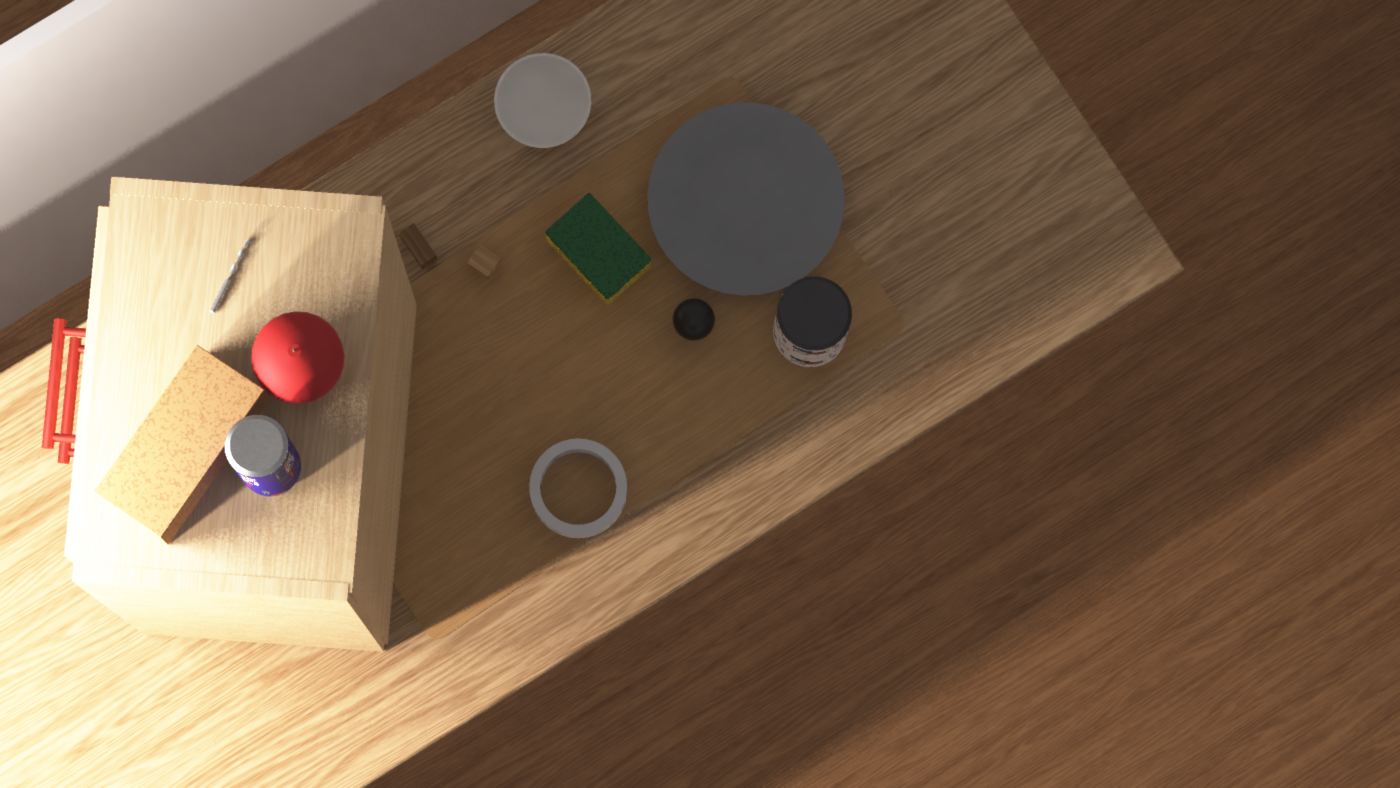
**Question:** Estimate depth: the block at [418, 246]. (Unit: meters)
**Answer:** 3.89 m

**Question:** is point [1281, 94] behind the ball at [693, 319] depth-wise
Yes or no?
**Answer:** Yes

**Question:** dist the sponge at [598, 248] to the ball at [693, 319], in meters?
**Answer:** 0.12 m

